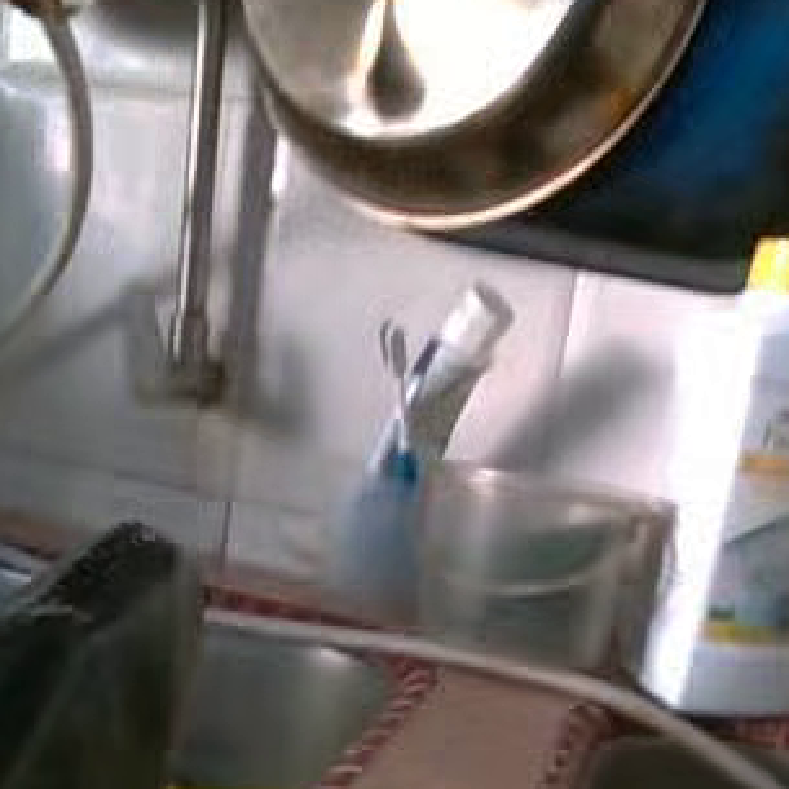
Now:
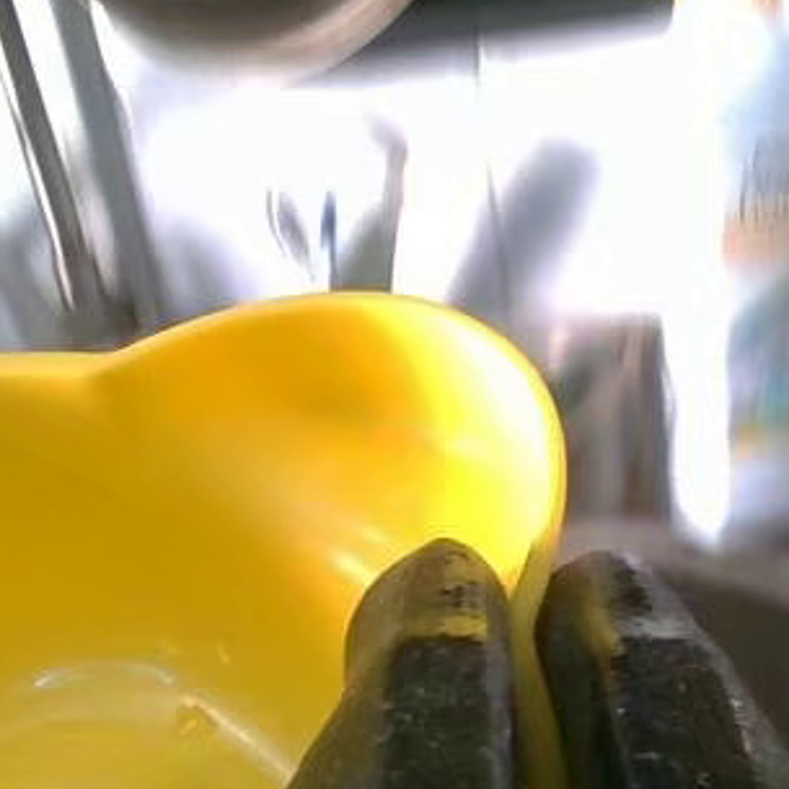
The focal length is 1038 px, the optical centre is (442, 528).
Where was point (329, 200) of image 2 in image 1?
[431, 345]
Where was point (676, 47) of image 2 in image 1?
[743, 313]
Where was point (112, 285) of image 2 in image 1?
[214, 350]
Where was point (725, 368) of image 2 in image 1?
[717, 570]
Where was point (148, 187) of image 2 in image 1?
[273, 287]
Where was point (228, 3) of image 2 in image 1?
[402, 170]
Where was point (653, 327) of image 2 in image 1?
[665, 522]
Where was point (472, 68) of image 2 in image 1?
[571, 279]
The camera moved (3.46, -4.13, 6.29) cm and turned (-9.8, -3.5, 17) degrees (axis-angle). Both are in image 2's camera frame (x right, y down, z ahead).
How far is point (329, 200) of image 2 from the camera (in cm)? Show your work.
Same point in image 1: (431, 345)
Lens distortion: small
Without the rotation = (431, 345) rotated by (9.8, 3.5, -17) degrees = (412, 159)
Shift in x = 412 - 329 = 83 px
Pixels from centre = 412 - 442 = -30 px
Depth = (focal length × move right - pixels from centre × move ahead) / shift = (1038 × 3.46 - (-30) × 6.29) / 83 = (3591.48 - (-188.7)) / 83 = 3780.18 / 83 = 45.5 cm
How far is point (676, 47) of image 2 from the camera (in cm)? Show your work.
Same point in image 1: (743, 313)
Lens distortion: small
Without the rotation = (743, 313) rotated by (9.8, 3.5, -17) degrees = (722, 19)
Shift in x = 722 - 676 = 46 px
Pixels from centre = 722 - 442 = 280 px
Depth = (focal length × move right - pixels from centre × move ahead) / shift = (1038 × 3.46 - 280 × 6.29) / 46 = (3591.48 - 1761.2) / 46 = 1830.28 / 46 = 39.8 cm
